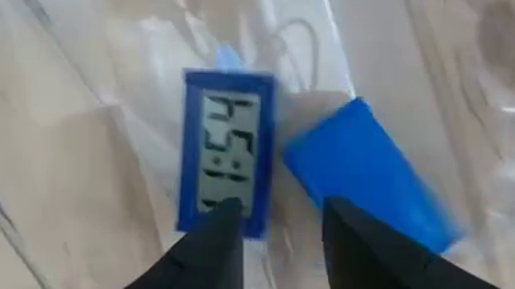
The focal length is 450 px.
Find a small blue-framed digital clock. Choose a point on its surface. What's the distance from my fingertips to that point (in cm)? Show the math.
Where the fingertips would meet: pixel (291, 213), depth ≈ 10.9 cm
Small blue-framed digital clock: pixel (230, 98), depth ≈ 16.9 cm
Forward = object depth − fingertip depth = 16.9 − 10.9 = 6.0 cm
Right of the fingertips ≈ -1.7 cm
Down from the fingertips ≈ -3.3 cm
Distance = √(forward² + right² + down²) = √(6.0² + (-1.7)² + (-3.3)²) = 7.1 cm
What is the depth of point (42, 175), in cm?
20.0
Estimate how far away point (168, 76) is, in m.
0.190
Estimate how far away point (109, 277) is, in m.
0.196
